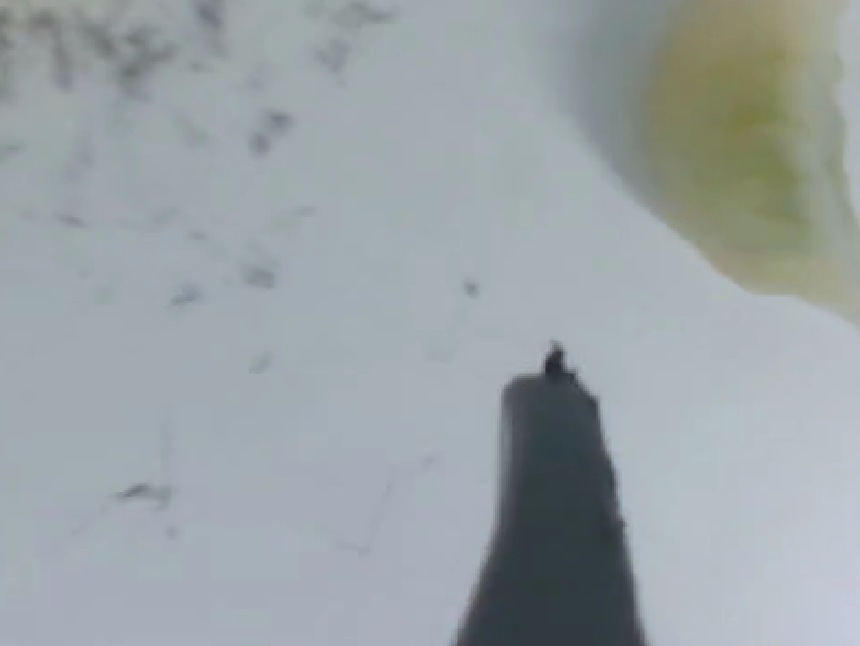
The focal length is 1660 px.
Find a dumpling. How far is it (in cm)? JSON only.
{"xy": [749, 68], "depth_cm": 21.8}
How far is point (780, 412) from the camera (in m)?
0.238
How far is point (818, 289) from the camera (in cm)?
22.0
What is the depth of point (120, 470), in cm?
22.8
